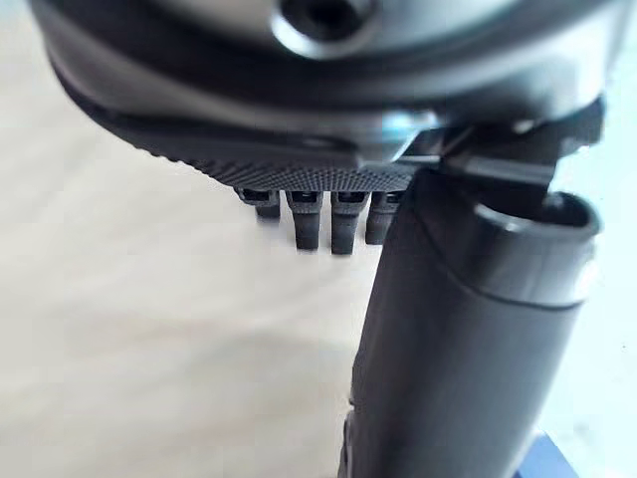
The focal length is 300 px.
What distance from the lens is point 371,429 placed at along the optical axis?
67mm

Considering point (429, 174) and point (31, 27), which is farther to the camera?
point (31, 27)

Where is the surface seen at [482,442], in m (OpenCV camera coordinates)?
(0.027, 0.033, 0.052)

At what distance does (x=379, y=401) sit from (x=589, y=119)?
62mm

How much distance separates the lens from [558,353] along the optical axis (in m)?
0.049

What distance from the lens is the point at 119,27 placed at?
3.8 cm

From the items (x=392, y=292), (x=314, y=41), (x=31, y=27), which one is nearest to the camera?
(x=314, y=41)

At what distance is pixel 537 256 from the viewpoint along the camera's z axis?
0.042 metres

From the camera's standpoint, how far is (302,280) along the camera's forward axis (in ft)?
0.681

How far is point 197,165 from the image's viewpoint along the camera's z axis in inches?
2.53

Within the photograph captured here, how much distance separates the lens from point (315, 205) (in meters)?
0.156

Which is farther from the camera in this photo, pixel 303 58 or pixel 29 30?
pixel 29 30

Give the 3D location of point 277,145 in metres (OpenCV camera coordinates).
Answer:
(-0.009, -0.018, 0.050)

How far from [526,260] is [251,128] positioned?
0.046 m

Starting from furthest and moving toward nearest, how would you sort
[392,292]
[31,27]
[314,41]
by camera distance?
1. [31,27]
2. [392,292]
3. [314,41]

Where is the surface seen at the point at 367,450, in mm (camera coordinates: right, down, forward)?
(9, 45, 69)

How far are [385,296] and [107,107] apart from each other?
0.198 ft

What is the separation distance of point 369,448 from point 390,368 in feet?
0.072

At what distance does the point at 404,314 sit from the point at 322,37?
46 millimetres

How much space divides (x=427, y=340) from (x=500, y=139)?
0.035 meters

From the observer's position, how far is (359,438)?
0.072 metres

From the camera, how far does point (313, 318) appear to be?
220mm

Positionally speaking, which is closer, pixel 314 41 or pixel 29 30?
pixel 314 41
